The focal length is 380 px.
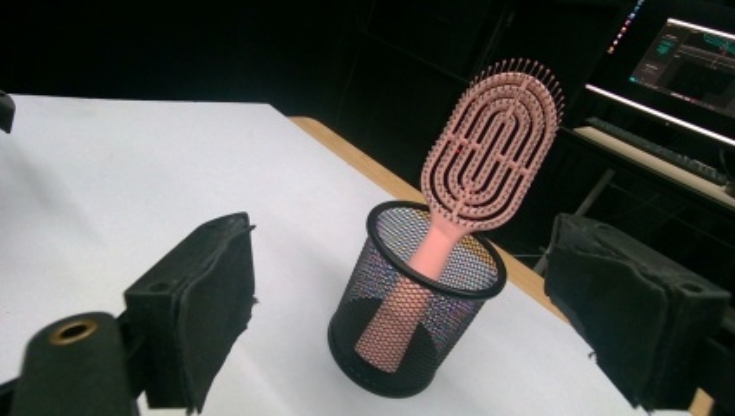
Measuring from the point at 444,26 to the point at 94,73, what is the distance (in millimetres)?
1142

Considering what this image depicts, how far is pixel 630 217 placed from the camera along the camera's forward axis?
4.678 ft

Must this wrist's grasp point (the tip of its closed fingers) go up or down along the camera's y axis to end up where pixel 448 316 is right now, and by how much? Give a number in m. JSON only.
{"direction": "down", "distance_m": 0.054}

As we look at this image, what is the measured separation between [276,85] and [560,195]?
116.1 cm

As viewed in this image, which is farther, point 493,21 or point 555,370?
point 493,21

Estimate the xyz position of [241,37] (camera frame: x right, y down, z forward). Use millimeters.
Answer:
(-369, -503, 1106)

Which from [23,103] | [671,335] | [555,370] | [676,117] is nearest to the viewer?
[671,335]

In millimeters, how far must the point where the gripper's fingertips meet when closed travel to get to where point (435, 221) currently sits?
144

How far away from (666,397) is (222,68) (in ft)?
4.074

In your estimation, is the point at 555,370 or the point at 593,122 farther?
the point at 593,122

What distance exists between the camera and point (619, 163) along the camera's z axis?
93.1 cm

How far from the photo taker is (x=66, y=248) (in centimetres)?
25.3

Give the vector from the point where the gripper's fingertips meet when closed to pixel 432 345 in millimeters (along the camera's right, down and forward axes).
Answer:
(30, 76, 112)

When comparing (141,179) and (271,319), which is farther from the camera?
(141,179)

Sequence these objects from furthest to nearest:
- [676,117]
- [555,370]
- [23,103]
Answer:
[676,117], [23,103], [555,370]

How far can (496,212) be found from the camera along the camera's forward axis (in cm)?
26.3

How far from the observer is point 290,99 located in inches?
52.85

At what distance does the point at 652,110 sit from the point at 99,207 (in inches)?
61.42

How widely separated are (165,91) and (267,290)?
3.186 feet

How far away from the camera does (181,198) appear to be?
34.0 cm

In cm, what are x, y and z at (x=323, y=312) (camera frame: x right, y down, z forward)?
(-3.3, 7.9, 28.4)

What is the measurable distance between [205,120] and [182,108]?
0.036 m

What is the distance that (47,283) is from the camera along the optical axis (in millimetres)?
229

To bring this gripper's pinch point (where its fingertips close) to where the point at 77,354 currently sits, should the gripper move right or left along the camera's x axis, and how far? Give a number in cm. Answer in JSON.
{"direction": "left", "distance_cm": 4.9}

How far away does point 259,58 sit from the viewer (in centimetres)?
118.3

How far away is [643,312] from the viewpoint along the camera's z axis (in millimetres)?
67

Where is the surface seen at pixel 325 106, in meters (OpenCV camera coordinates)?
(-0.163, -0.394, 1.468)
